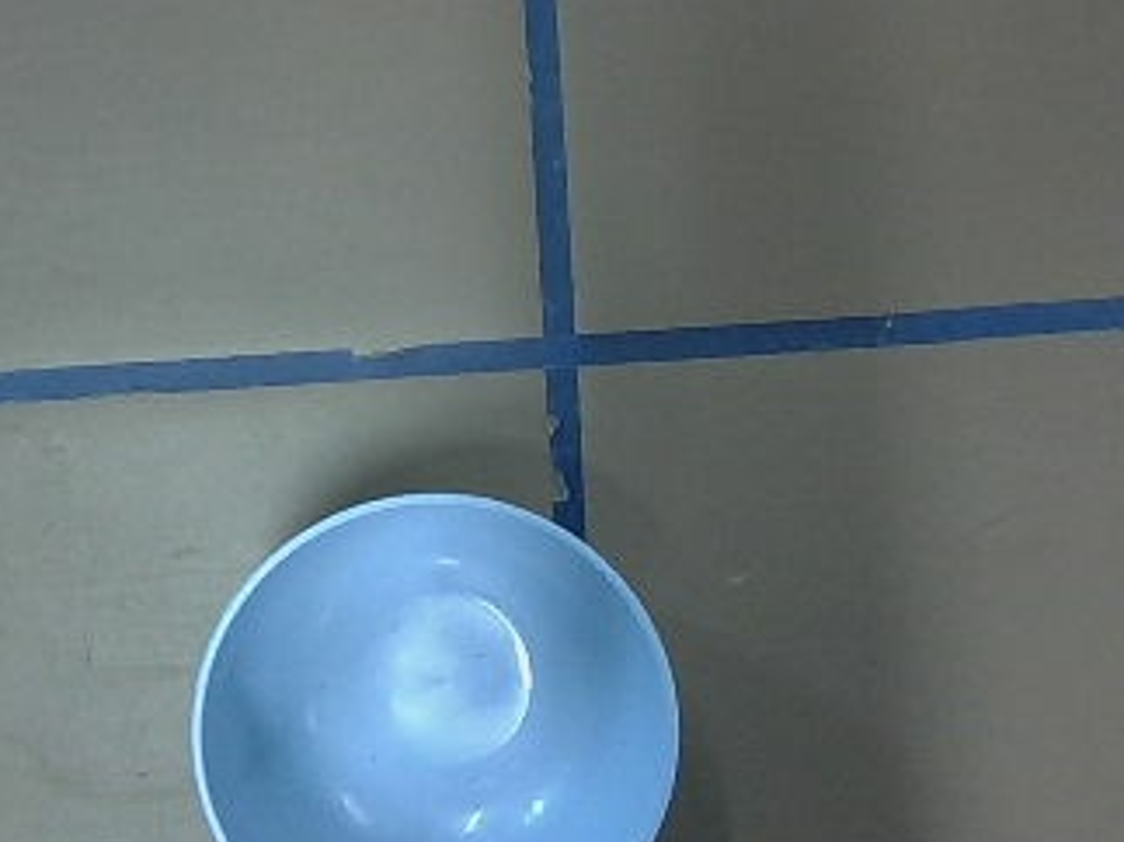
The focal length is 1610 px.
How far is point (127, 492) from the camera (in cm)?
50.5
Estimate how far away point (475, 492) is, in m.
0.506
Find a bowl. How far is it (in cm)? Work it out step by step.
Location: (436, 715)
Edge pixels: (193, 734), (676, 734)
Apparent span = 676 − 193 = 483 px
Actual span ≈ 13.8 cm
Depth = focal length × actual span / apparent span = 1610 × 13.8 / 483 = 46.0 cm
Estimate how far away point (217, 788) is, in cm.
46.1
